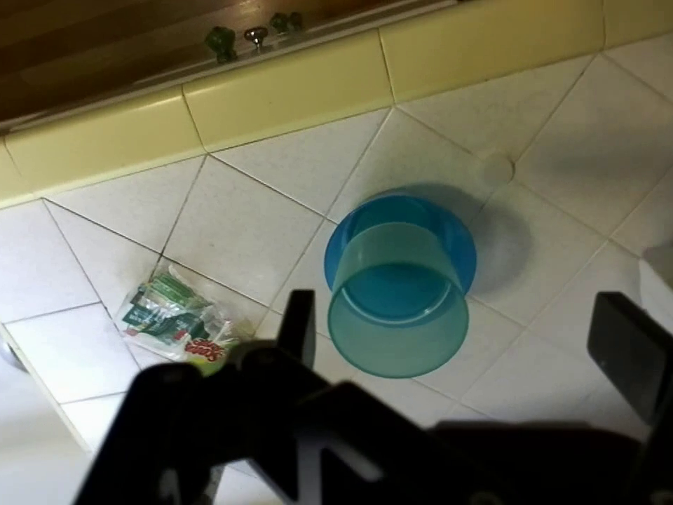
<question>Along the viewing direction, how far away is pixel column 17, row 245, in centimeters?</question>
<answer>47.2 cm.</answer>
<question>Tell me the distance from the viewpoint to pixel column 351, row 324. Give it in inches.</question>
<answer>13.7 in.</answer>
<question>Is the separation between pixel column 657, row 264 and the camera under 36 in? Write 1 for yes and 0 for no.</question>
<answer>1</answer>
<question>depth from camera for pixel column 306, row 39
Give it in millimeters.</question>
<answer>431 mm.</answer>
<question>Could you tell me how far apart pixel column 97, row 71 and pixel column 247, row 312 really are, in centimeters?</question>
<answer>109.5 cm.</answer>
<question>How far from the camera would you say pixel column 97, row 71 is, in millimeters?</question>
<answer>1312 mm.</answer>
